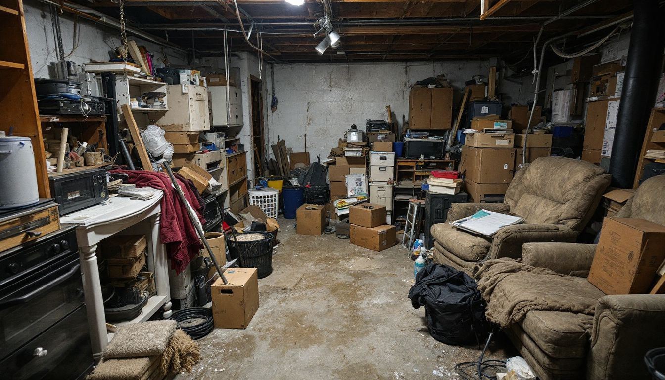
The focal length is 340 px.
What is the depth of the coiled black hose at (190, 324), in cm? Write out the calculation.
Edge pixels: (171, 318), (213, 318)
Physical span ≈ 32.8 cm
Span in pixels = 213 − 171 = 42 px
Distance = focal length × physical span ÷ span in pixels = 340 × 32.8 ÷ 42 = 265.5 cm
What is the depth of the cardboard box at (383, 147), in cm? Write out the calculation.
Edge pixels: (371, 147), (393, 147)
Physical span ≈ 33.2 cm
Span in pixels = 393 − 371 = 22 px
Distance = focal length × physical span ÷ span in pixels = 340 × 33.2 ÷ 22 = 513.1 cm
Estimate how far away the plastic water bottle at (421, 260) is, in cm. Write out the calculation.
Edge pixels: (426, 250), (414, 277)
Physical span ≈ 30.3 cm
Span in pixels = √((426 − 414)² + (277 − 250)²) = 30 px
Distance = focal length × physical span ÷ span in pixels = 340 × 30.3 ÷ 30 = 343.4 cm
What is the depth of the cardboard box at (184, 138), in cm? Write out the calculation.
Edge pixels: (164, 137), (199, 137)
Physical span ≈ 36.3 cm
Span in pixels = 199 − 164 = 35 px
Distance = focal length × physical span ÷ span in pixels = 340 × 36.3 ÷ 35 = 352.6 cm
